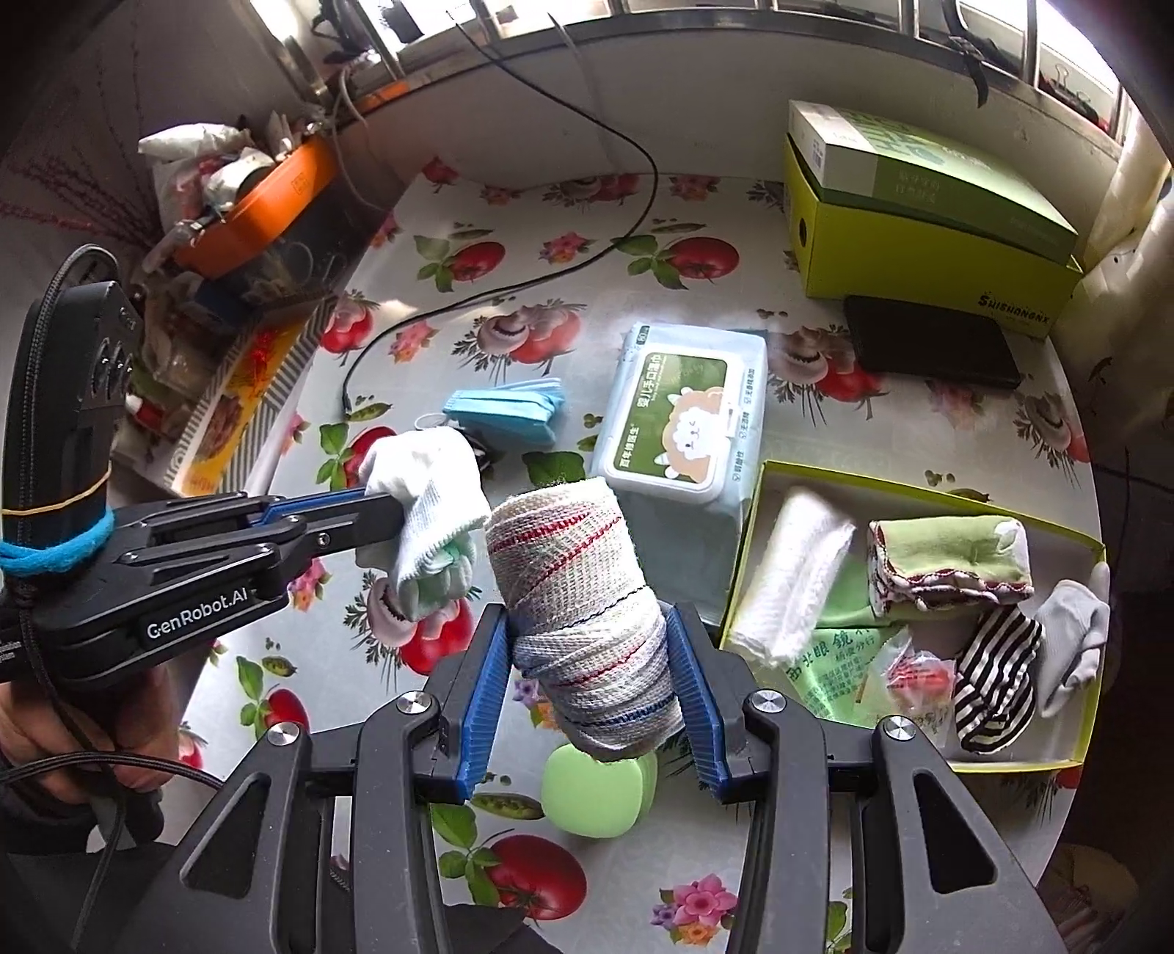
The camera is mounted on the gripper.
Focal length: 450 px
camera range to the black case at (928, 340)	27 centimetres.
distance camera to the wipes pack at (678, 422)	23 centimetres.
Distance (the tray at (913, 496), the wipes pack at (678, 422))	15 centimetres.
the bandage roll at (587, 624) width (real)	4 centimetres.
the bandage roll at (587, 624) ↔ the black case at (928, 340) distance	35 centimetres.
